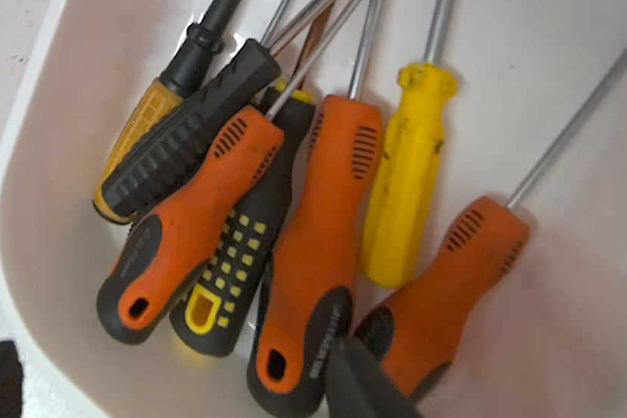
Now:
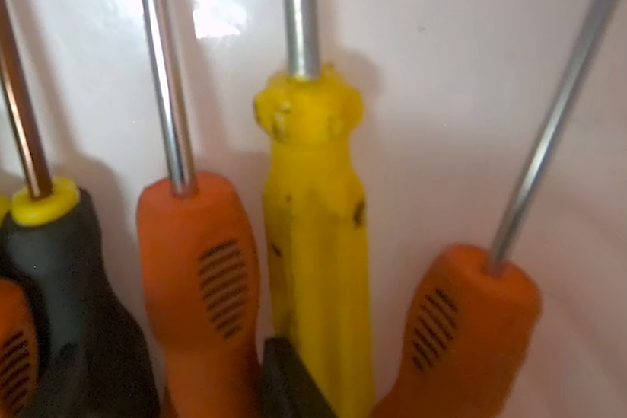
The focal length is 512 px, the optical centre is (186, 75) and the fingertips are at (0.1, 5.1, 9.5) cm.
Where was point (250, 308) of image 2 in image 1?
[371, 170]
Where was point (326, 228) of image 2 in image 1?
[421, 142]
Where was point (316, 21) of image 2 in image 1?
[442, 43]
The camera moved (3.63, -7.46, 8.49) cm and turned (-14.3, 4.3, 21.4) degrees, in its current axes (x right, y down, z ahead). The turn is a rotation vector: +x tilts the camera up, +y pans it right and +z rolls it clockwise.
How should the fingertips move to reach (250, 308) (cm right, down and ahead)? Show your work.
In image 1: (371, 170)
Lens distortion: small
Corrected for the turn = (371, 170) rotated by (14.3, -4.3, -21.4) degrees = (327, -22)
Disparity in y = -22 - 308 = -330 px
Pixels from centre = -22 - 75 = -97 px
Depth = (focal length * move down - pixels from centre * move ahead) / disparity = (512 * (-7.46) - (-97) * 8.49) / (-330) = (-3819.52 - (-823.53)) / (-330) = -2995.99 / (-330) = 9.1 cm
Right of the camera ~ 1.1 cm
Down from the camera ~ 3.9 cm
Offset = (right, down, depth) - fingertips = (1.1, 3.9, 9.1) - (0.1, 5.1, 9.5) = (1.0, -1.2, -0.4) cm
Would closing now pinch that exact spot? maybe
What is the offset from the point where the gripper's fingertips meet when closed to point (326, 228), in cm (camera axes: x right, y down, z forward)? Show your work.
In image 1: (421, 142)
Lens distortion: small
Corrected for the turn = (421, 142) rotated by (14.3, -4.3, -21.4) degrees = (365, -66)
Disparity in y = -66 - 228 = -294 px
Pixels from centre = -66 - 75 = -141 px
Depth = (focal length * move down - pixels from centre * move ahead) / disparity = (512 * (-7.46) - (-141) * 8.49) / (-294) = (-3819.52 - (-1197.09)) / (-294) = -2622.43 / (-294) = 8.9 cm
Right of the camera ~ 2.5 cm
Down from the camera ~ 2.5 cm
Offset = (right, down, depth) - fingertips = (2.5, 2.5, 8.9) - (0.1, 5.1, 9.5) = (2.4, -2.6, -0.6) cm
Would closing now pinch that exact spot? no
